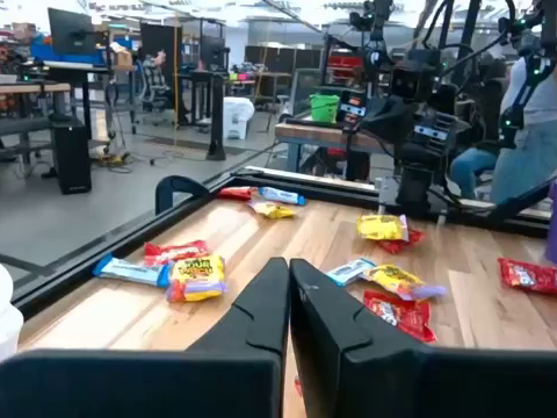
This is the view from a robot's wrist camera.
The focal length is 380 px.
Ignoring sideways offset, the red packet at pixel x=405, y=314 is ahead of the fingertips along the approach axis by 0.242 meters.
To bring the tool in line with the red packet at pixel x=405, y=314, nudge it right.
